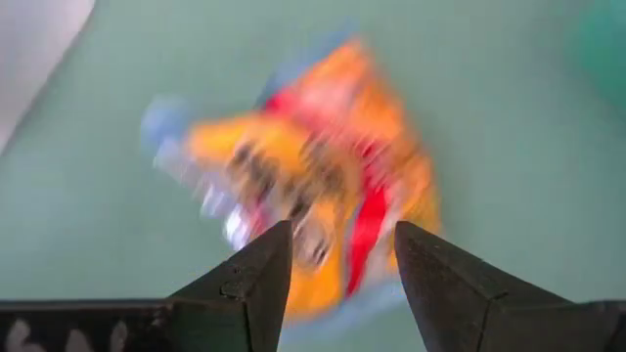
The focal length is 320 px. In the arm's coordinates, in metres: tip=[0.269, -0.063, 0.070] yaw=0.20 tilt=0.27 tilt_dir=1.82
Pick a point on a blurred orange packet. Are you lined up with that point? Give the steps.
Blurred orange packet: at (323, 186)
Where the gripper would land: (337, 207)
Error right in the image ≈ -0.007 m
Error up in the image ≈ 0.012 m
Image right, in the arm's axes = (cos(yaw), sin(yaw)) = (cos(0.20), sin(0.20)) = (0.980, 0.199)
Image up, in the arm's axes = (-sin(yaw), cos(yaw)) = (-0.199, 0.980)
Move = error right × image right + error up × image up = -0.007 × (0.980, 0.199) + 0.012 × (-0.199, 0.980) = (-0.009, 0.010) m
New position = tip + move = (0.269, -0.063) + (-0.009, 0.010) = (0.260, -0.053) m
Distance to move = √((-0.009)² + 0.010²) = 0.013 m
Lined up (within 0.02 m)? 0.013 < 0.02, so yes
